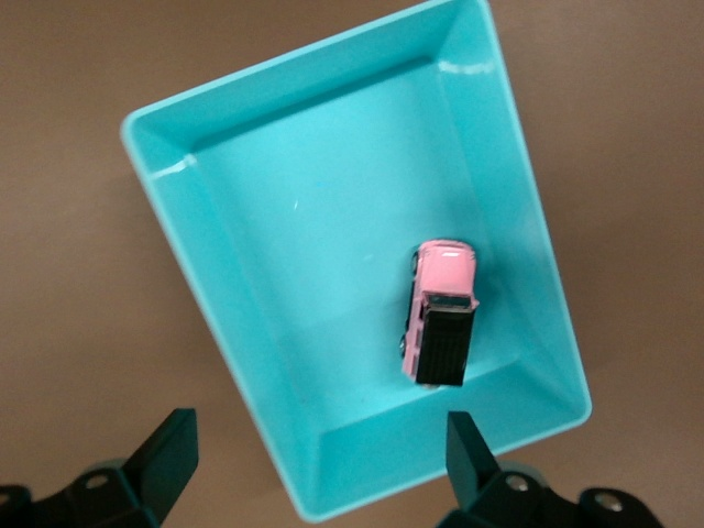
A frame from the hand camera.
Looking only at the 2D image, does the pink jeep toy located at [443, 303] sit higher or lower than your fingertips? Higher
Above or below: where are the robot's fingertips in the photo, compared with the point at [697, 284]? Below
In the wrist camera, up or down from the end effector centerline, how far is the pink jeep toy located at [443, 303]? 0.008 meters up
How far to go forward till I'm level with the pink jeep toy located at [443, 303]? 0.185 meters
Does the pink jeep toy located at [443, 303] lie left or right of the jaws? Right
